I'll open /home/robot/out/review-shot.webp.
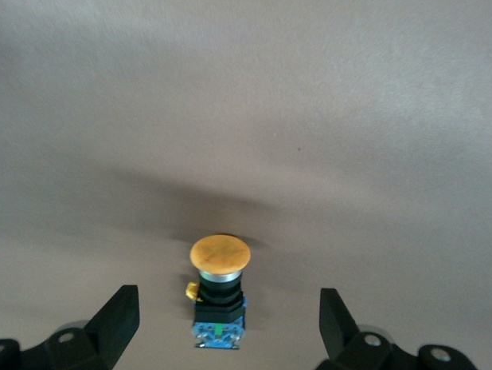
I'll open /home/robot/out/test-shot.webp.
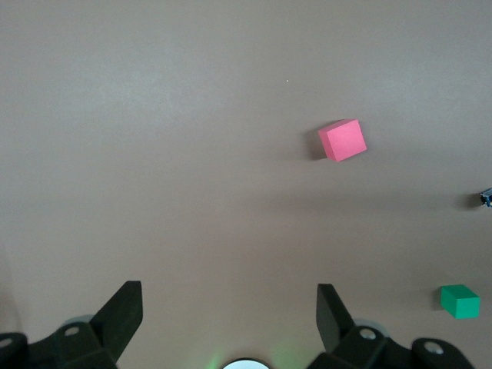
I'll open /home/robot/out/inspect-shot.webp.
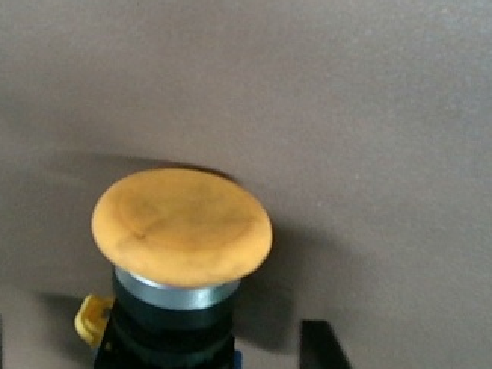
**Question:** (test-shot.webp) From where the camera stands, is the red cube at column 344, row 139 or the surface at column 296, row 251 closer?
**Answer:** The red cube at column 344, row 139.

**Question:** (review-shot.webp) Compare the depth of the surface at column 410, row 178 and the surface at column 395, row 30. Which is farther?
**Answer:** The surface at column 410, row 178.

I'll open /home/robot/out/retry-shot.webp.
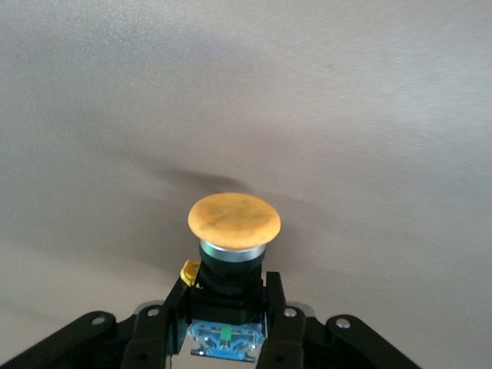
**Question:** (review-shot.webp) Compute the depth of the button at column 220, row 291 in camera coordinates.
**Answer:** About 20.4 cm.

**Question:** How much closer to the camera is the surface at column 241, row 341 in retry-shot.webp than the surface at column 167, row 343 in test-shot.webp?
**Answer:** 56.0 cm.

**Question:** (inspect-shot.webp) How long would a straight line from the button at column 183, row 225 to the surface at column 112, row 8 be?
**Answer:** About 5.0 cm.

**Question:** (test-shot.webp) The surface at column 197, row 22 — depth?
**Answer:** About 54.1 cm.

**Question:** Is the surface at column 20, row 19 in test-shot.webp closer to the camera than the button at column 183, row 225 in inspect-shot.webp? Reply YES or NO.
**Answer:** NO.

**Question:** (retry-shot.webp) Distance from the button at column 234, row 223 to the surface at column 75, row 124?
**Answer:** About 10.9 cm.

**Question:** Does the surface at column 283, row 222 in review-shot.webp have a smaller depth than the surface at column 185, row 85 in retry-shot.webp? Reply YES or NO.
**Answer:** NO.

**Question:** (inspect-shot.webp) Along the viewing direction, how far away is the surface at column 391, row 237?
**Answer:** About 15.0 cm.

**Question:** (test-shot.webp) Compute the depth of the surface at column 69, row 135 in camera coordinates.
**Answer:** About 58.4 cm.

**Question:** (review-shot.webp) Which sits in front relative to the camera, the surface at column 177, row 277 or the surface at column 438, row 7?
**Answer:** The surface at column 438, row 7.

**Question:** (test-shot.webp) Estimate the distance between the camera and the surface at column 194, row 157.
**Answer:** About 59.9 cm.

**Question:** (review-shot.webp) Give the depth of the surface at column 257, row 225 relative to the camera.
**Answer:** About 21.7 cm.

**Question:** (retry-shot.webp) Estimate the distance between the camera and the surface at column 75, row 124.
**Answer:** About 16.2 cm.

